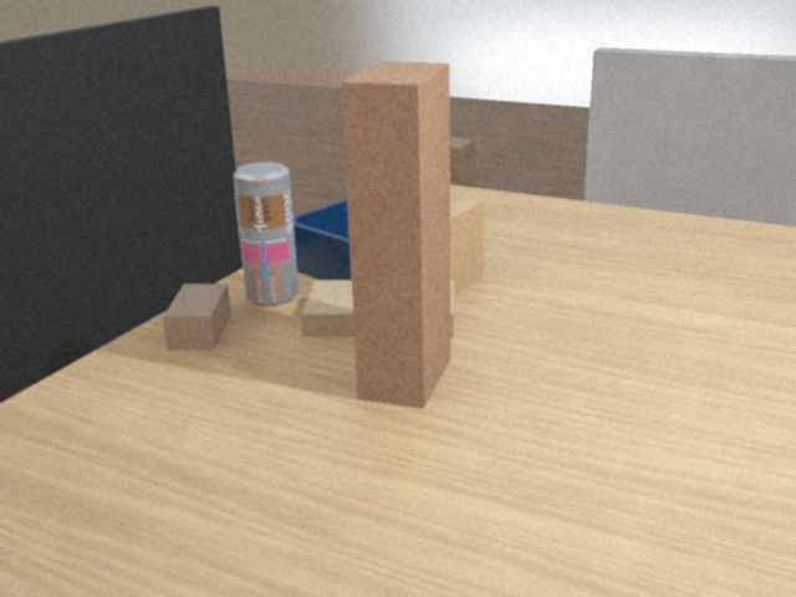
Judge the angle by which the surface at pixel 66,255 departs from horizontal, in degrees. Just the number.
90
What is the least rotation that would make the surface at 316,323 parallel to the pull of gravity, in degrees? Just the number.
0
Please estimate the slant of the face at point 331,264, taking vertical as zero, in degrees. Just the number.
0
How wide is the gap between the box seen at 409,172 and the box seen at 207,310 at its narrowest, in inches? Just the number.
6
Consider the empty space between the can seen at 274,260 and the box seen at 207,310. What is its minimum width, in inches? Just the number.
1
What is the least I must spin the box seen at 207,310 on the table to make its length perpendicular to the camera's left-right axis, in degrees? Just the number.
2
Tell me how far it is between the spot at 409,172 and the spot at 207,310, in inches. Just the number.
11
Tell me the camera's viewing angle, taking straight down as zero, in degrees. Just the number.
66
